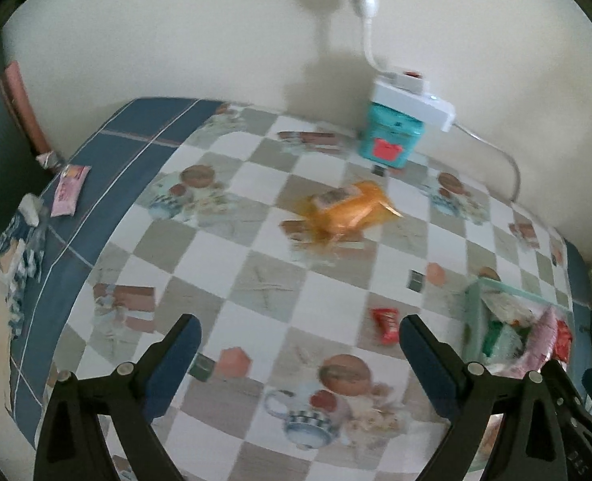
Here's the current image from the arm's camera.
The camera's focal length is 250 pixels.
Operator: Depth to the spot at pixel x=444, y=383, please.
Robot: Approx. 64 mm
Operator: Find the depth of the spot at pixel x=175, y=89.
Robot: Approx. 411 mm
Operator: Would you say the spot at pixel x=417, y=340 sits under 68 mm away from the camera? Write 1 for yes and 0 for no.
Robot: 0
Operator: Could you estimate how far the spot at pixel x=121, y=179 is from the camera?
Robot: Approx. 303 mm
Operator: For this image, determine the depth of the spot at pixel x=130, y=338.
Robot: Approx. 198 mm
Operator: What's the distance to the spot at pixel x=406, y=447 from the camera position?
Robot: Approx. 163 mm
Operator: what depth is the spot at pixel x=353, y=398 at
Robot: Approx. 192 mm
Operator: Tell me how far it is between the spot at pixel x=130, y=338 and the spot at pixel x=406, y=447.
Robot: Approx. 303 mm
